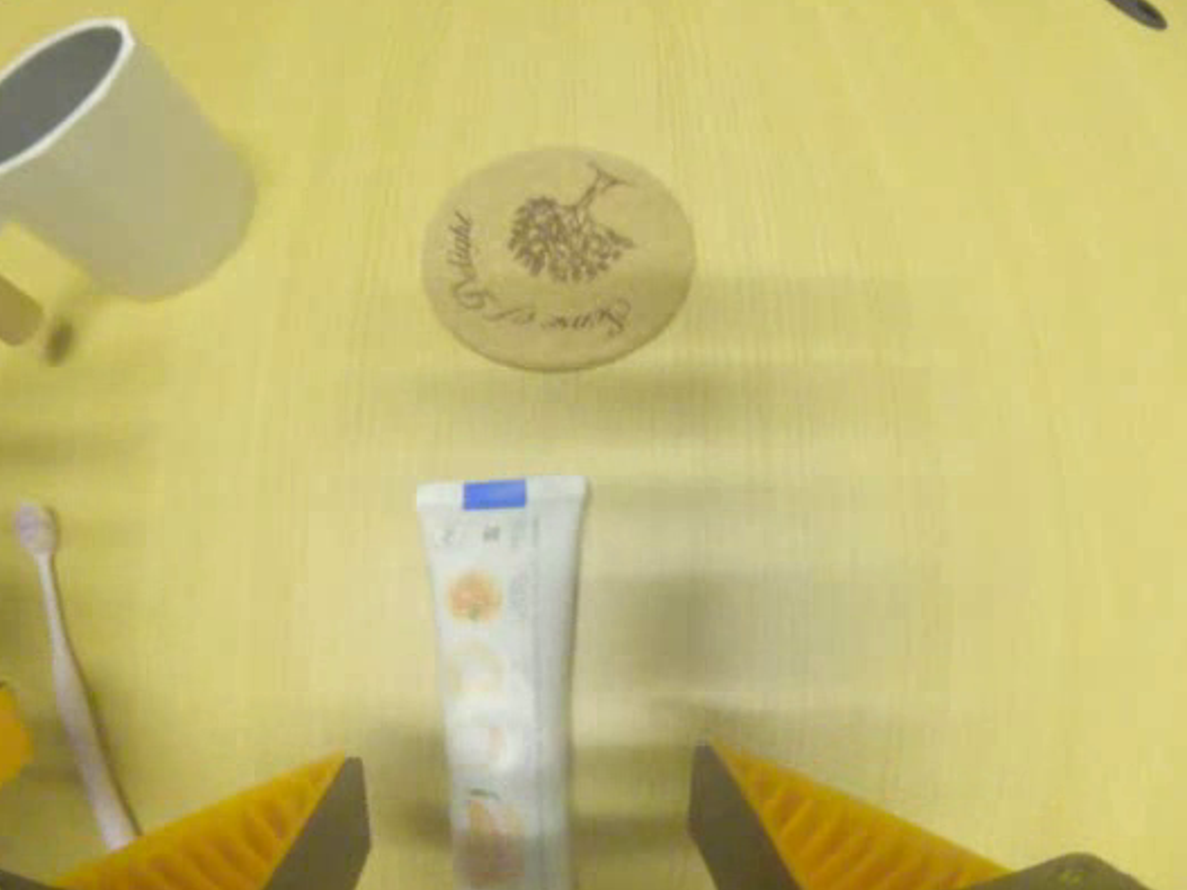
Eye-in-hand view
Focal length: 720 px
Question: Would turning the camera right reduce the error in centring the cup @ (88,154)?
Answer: No.

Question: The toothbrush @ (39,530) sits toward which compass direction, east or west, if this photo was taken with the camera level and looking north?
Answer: West.

